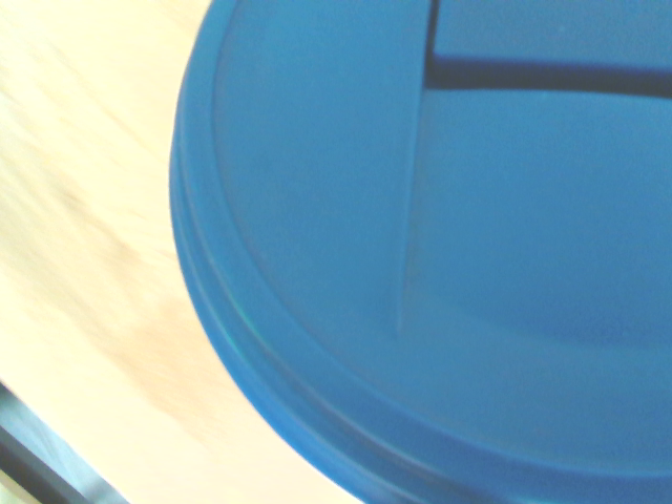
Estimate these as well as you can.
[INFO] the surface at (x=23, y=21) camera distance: 33.6 cm
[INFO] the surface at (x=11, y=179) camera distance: 33.8 cm
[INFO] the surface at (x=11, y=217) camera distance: 33.9 cm
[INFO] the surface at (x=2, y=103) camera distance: 33.7 cm
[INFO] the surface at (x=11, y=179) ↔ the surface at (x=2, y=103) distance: 4.0 cm
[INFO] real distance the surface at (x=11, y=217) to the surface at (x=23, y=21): 10.3 cm
